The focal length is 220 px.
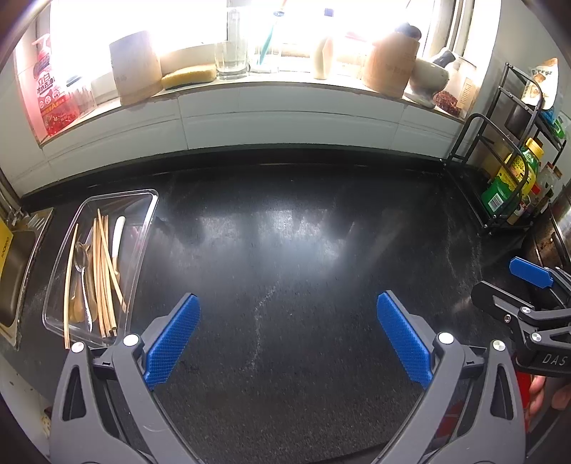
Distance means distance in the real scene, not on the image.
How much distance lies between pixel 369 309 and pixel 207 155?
0.402 meters

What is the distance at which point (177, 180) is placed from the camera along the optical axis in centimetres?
40.3

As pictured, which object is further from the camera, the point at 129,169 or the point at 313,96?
the point at 129,169

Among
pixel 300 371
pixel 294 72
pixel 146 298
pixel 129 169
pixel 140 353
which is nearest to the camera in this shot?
pixel 140 353

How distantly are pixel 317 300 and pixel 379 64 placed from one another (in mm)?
430

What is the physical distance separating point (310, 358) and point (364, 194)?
12.49 inches

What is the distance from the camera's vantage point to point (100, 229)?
0.300 m

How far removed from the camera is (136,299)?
0.256 metres

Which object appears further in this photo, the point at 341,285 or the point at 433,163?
the point at 433,163

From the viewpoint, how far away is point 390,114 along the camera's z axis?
37.8 centimetres

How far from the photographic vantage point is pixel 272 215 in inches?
14.34

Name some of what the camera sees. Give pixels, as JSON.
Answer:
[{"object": "spoon", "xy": [81, 261]}]

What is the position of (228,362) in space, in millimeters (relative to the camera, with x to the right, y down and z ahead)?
(-69, 159, 225)

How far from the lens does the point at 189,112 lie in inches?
13.25

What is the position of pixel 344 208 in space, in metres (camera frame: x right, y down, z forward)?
(0.106, -0.041, 0.384)

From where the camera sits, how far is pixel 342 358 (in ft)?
0.776

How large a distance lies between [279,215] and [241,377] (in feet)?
0.836

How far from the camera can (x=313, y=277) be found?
0.303 meters
